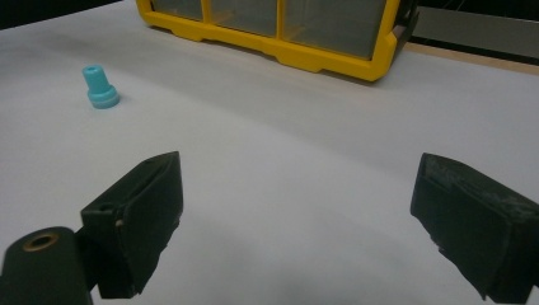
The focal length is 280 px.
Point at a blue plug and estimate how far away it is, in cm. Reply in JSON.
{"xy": [103, 97], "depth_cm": 26.9}
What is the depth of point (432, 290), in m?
0.15
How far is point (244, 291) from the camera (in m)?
0.15
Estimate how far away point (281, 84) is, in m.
0.31
